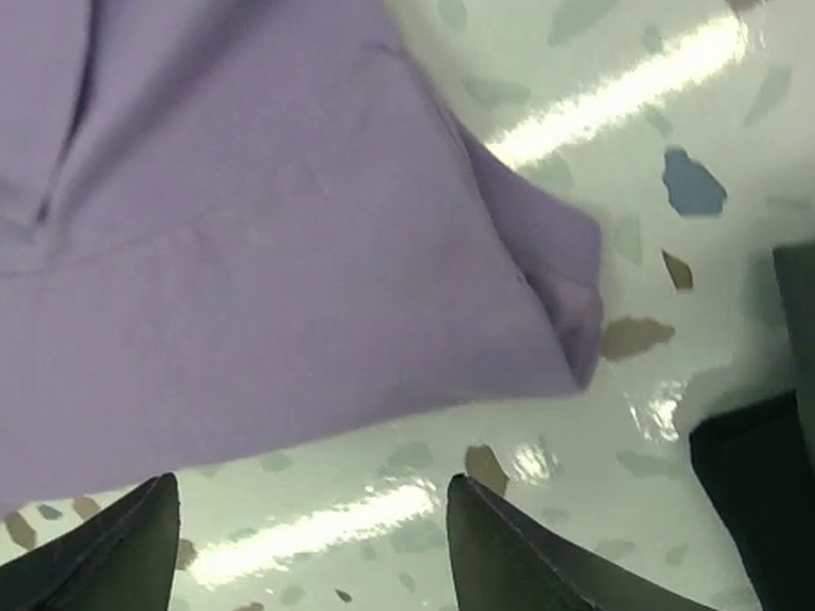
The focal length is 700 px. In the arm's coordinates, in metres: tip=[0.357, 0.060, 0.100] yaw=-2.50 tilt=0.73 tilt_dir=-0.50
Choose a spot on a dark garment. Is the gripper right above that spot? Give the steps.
Dark garment: at (748, 452)
Going straight down, the gripper lands at: (408, 407)
Gap right in the picture ≈ 0.094 m
Gap up in the picture ≈ 0.002 m
Picture right, in the arm's axes = (cos(yaw), sin(yaw)) = (cos(-2.50), sin(-2.50)) = (-0.801, -0.598)
Picture up, in the arm's axes = (-sin(yaw), cos(yaw)) = (0.598, -0.801)
Move = gap right × picture right + gap up × picture up = 0.094 × (-0.801, -0.598) + 0.002 × (0.598, -0.801) = (-0.074, -0.058) m
New position = tip + move = (0.357, 0.060) + (-0.074, -0.058) = (0.283, 0.002) m
Distance to move = √((-0.074)² + (-0.058)²) = 0.094 m
Lined up (within 0.02 m)? 0.094 ≥ 0.02, so no
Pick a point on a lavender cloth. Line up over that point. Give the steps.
Lavender cloth: at (84, 231)
Going straight down, the gripper lands at: (408, 407)
Gap right in the picture ≈ -0.121 m
Gap up in the picture ≈ 0.057 m
Picture right, in the arm's axes = (cos(yaw), sin(yaw)) = (cos(-2.50), sin(-2.50)) = (-0.801, -0.598)
Picture up, in the arm's axes = (-sin(yaw), cos(yaw)) = (0.598, -0.801)
Move = gap right × picture right + gap up × picture up = -0.121 × (-0.801, -0.598) + 0.057 × (0.598, -0.801) = (0.131, 0.027) m
New position = tip + move = (0.357, 0.060) + (0.131, 0.027) = (0.488, 0.087) m
Distance to move = √(0.131² + 0.027²) = 0.134 m
Lined up before the move (within 0.02 m)? 0.134 ≥ 0.02, so no
